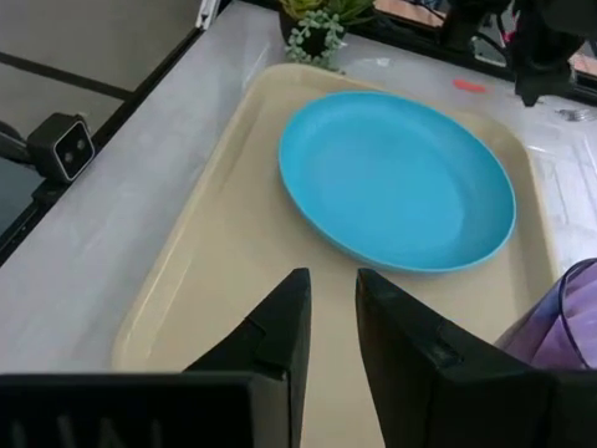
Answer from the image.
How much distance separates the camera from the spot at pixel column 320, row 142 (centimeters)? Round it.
Roughly 46 centimeters

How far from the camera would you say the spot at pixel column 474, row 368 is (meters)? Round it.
Roughly 0.06 meters

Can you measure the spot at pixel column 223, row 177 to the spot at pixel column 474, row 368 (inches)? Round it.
Roughly 15 inches

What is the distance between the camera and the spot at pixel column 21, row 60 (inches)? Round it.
Roughly 75 inches

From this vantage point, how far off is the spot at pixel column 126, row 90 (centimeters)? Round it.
Roughly 51 centimeters

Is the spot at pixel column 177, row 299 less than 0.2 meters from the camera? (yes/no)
No

